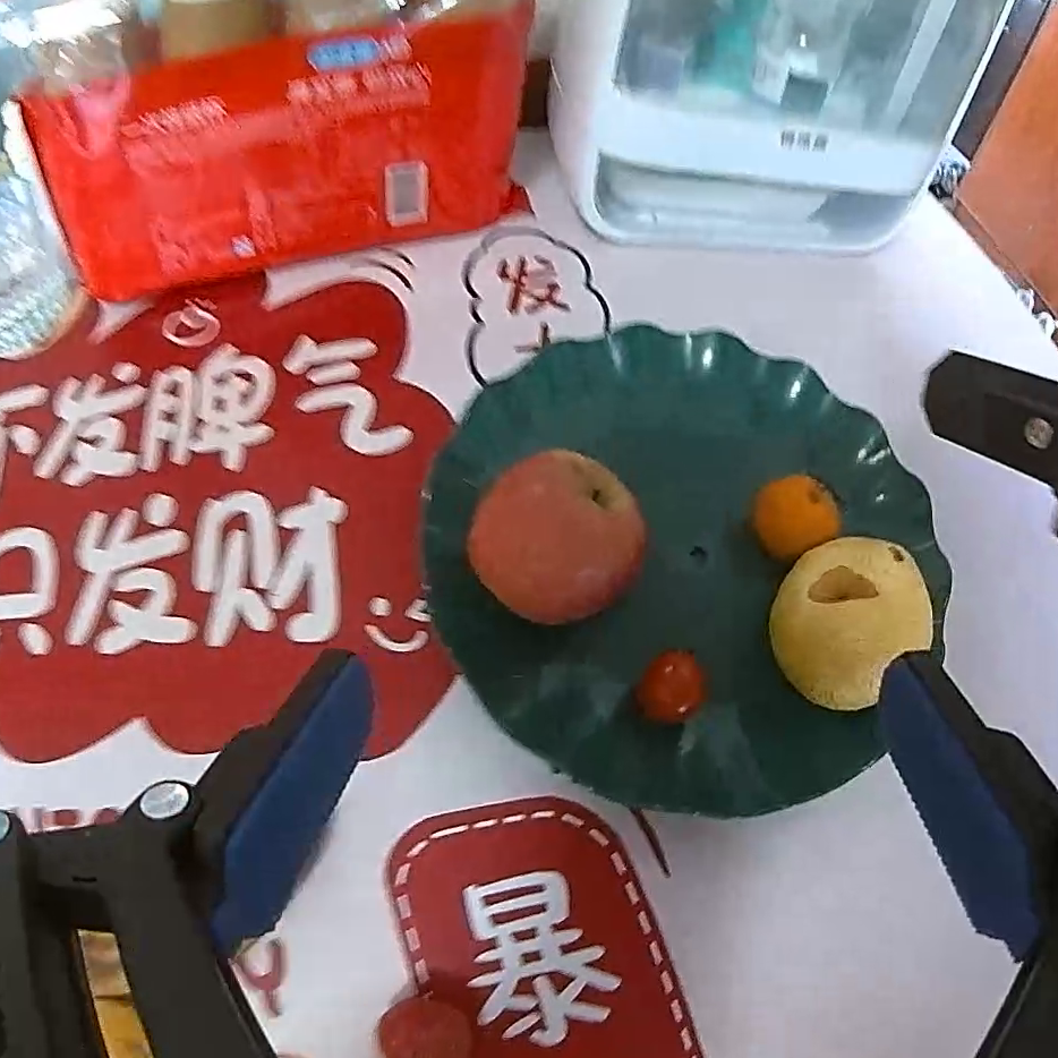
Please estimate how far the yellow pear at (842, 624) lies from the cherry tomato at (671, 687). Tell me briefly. Looks like 6.9 cm.
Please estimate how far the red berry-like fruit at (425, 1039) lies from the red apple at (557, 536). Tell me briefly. Looks like 18.8 cm.
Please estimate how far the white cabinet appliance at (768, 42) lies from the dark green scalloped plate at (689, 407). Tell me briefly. Looks like 21.9 cm.
